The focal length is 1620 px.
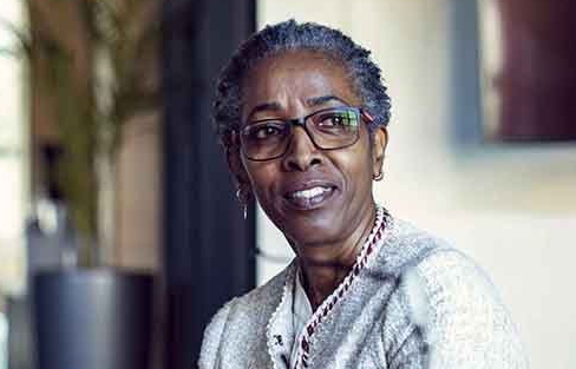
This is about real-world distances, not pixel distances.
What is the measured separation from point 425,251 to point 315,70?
0.26 metres

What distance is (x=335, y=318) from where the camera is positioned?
1.84m

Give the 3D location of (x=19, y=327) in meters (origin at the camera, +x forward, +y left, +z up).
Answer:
(7.31, 1.22, -0.65)

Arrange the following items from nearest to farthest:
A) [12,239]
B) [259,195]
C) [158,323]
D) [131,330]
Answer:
[259,195] → [131,330] → [158,323] → [12,239]

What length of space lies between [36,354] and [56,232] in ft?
7.69

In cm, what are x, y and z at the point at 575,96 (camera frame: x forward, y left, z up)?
(440, -78, 24)

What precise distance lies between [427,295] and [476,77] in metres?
2.86

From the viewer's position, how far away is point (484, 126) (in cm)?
436

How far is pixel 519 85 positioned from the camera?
14.3ft

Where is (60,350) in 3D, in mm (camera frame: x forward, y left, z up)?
(5371, 757, -554)

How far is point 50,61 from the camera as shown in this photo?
590 cm

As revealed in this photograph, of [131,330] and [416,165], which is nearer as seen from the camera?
[416,165]

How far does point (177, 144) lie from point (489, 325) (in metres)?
4.49

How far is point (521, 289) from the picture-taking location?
4.52 metres

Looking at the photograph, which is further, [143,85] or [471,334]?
[143,85]

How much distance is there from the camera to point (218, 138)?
2.03 metres

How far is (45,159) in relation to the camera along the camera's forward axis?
10086mm

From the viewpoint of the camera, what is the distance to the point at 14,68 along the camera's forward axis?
1819cm

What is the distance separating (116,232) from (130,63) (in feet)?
7.98

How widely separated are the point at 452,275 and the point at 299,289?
0.29 meters

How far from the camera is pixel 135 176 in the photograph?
8.18 meters

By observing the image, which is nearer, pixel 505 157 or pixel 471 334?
pixel 471 334

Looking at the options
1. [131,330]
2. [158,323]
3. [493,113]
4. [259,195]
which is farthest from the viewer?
[158,323]
